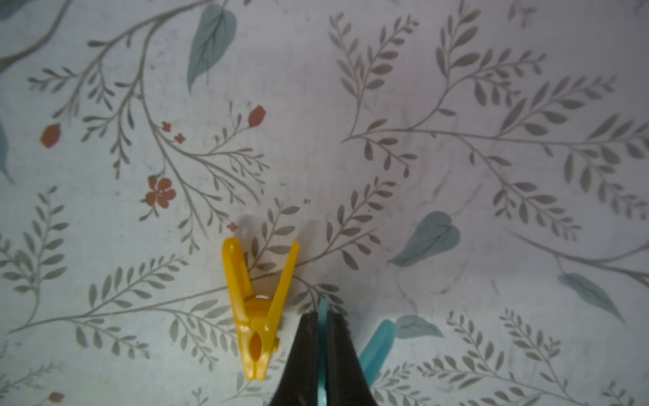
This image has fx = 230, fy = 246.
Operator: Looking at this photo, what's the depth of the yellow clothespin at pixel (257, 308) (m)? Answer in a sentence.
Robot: Along the camera's viewing axis, the yellow clothespin at pixel (257, 308) is 0.093m out.
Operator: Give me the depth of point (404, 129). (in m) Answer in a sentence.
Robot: From the viewpoint of this photo, point (404, 129) is 0.095m away.
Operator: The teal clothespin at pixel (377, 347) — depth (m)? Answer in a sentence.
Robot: From where the picture was taken, the teal clothespin at pixel (377, 347) is about 0.101m away.
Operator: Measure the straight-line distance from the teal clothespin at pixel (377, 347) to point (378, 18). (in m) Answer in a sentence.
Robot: A straight line from the teal clothespin at pixel (377, 347) to point (378, 18) would be 0.129m long.
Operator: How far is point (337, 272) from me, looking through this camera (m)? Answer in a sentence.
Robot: The camera sees point (337, 272) at a depth of 0.102m.
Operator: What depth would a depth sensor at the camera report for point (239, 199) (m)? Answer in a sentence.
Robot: In this image, the depth of point (239, 199) is roughly 0.097m.
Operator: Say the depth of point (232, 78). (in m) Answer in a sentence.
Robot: Point (232, 78) lies at roughly 0.092m from the camera.
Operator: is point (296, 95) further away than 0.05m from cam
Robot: Yes
